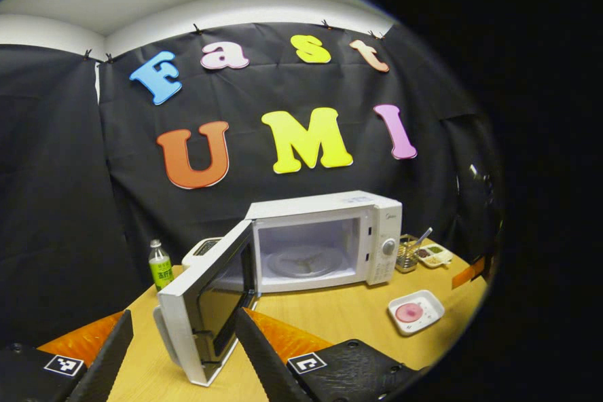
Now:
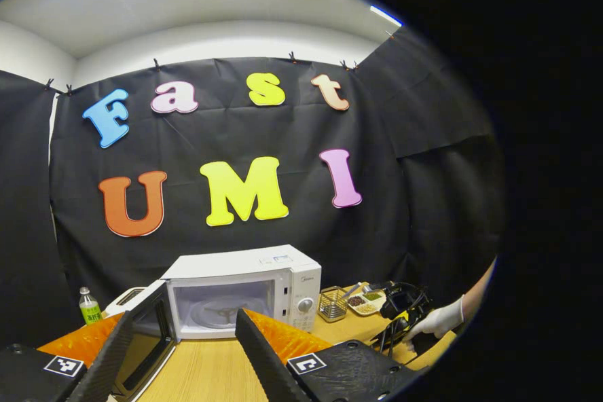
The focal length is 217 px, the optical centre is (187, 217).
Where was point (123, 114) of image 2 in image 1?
[174, 72]
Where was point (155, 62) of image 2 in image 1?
[195, 27]
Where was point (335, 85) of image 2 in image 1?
[372, 50]
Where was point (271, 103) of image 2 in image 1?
[319, 61]
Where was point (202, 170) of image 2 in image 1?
[264, 119]
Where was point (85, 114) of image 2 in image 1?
[133, 76]
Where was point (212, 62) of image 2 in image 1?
[253, 25]
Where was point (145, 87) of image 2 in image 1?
[191, 48]
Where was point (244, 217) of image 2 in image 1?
[311, 164]
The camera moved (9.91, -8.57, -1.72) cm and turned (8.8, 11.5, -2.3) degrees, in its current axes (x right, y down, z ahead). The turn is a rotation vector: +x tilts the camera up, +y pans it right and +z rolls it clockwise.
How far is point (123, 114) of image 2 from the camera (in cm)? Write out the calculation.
Same point in image 1: (174, 72)
Lens distortion: too large to triangulate
Depth by eye ≈ 90.5 cm
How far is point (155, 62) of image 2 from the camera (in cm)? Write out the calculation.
Same point in image 1: (195, 27)
Lens distortion: too large to triangulate
Depth by eye ≈ 89.3 cm
